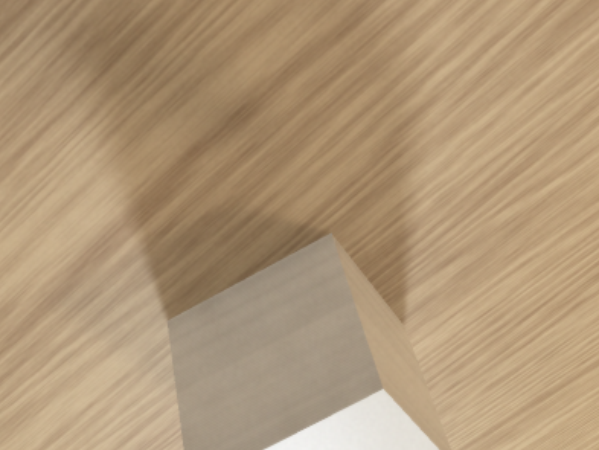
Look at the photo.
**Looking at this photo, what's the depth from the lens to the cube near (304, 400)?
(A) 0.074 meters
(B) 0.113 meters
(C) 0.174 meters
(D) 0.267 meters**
C

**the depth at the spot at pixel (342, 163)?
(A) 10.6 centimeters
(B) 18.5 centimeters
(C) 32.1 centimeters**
B

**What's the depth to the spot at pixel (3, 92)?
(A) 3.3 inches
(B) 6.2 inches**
B

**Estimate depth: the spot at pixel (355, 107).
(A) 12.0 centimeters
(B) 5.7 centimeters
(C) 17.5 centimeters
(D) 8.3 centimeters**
C

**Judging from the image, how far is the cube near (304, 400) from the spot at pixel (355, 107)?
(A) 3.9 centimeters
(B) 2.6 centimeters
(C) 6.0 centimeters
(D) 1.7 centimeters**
C

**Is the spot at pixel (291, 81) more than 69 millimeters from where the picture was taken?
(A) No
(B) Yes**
B

